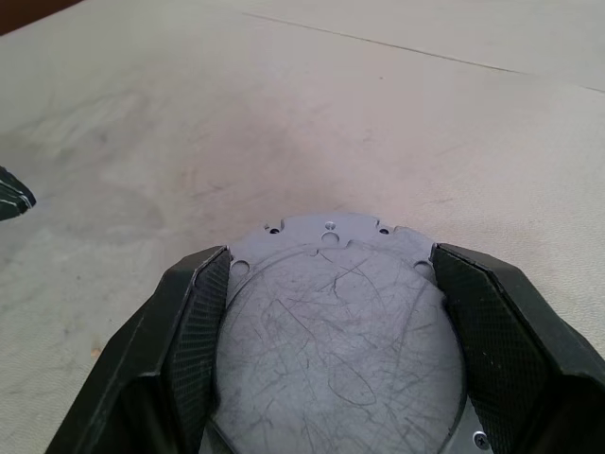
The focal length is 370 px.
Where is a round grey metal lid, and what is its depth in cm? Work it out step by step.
Pixel: (338, 358)
Opposite edges: (220, 333), (454, 333)
Size in pixels = 454 − 220 = 234 px
Physical size ≈ 5.3 cm
Distance = focal length × physical size ÷ size in pixels = 370 × 5.3 ÷ 234 = 8.4 cm
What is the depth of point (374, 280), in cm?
9.2
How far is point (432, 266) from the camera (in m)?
0.10
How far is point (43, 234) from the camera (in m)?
0.18
